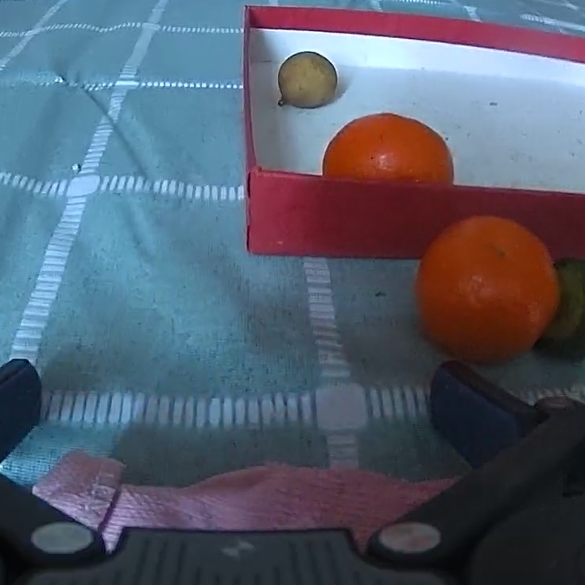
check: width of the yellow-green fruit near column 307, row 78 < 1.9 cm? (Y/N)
N
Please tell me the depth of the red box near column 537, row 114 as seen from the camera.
30.7 cm
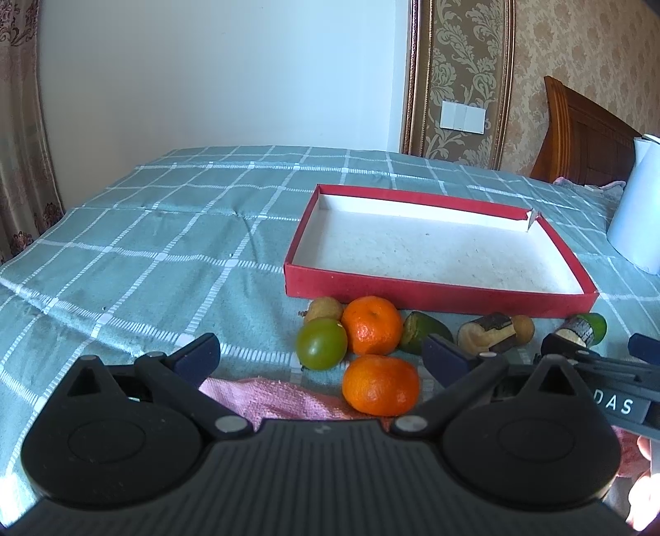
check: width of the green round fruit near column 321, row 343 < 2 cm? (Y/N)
N
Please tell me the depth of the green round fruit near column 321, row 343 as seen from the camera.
18.3 cm
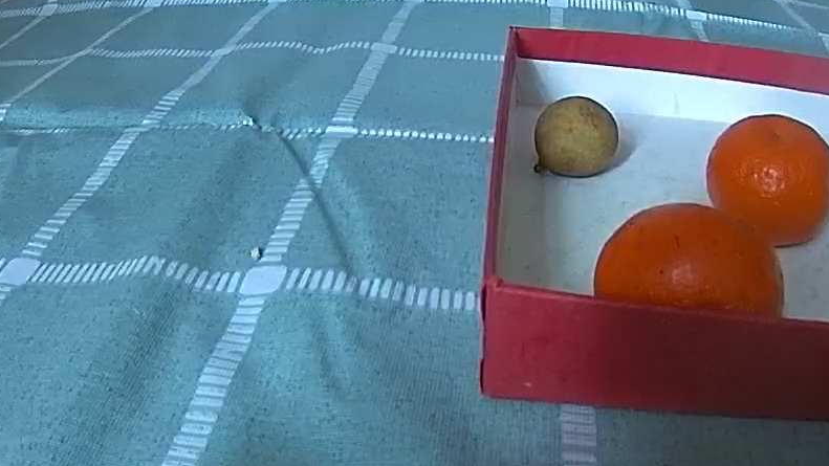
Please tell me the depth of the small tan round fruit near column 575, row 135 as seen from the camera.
25.9 cm
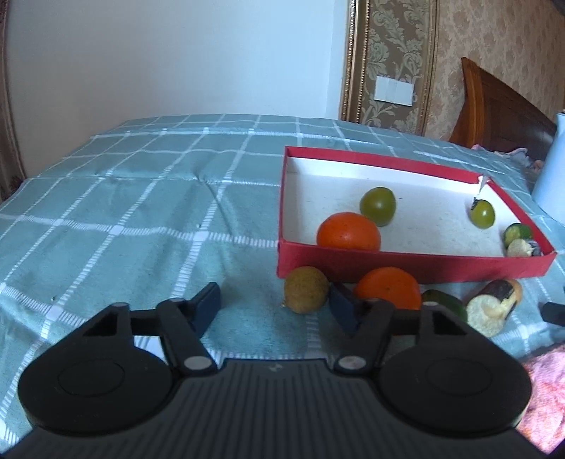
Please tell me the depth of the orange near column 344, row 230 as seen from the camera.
16.8 cm
